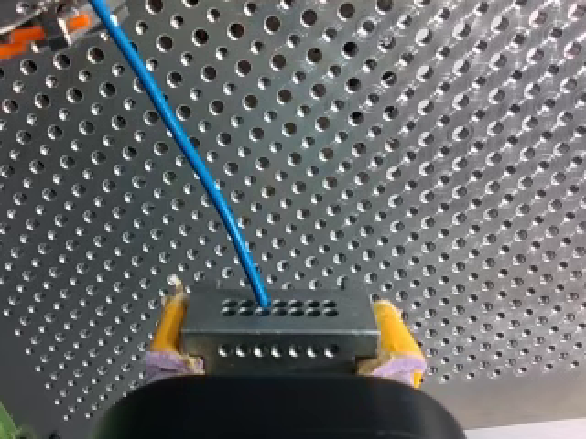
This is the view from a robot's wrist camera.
What's the camera's distance to the surface at x=478, y=251? Measure in millimetres. Just the number.
382

What's the camera's distance to the orange clip at x=19, y=48? Measure in millimetres. Just the number.
150

What's the camera's distance to the surface at x=427, y=390? Measure in millimetres. Just the number.
453

What's the camera's distance to the surface at x=332, y=99? Measure in millimetres. Just the number.
324

What's the camera's distance to the surface at x=581, y=225? Measure in millimetres. Just the number.
376

What's the camera's distance to the surface at x=445, y=194? Measure in millimetres. Just the number.
359

Range to the surface at x=330, y=178? Measure in millimetres. Just the number.
355

